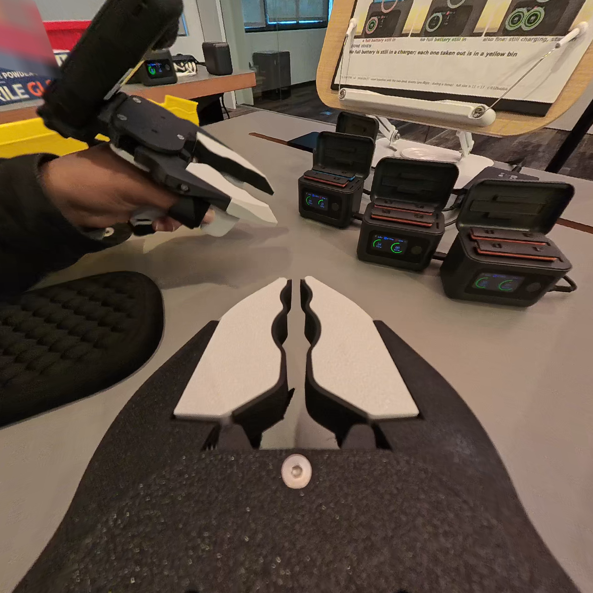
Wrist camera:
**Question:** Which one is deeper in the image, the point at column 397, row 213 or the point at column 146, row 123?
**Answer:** The point at column 397, row 213

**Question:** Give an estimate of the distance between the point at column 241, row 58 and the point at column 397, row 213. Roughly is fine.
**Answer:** 476 centimeters

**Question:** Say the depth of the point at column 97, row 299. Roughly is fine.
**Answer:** 22 centimeters

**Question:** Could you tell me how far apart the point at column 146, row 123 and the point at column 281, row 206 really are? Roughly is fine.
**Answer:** 20 centimeters

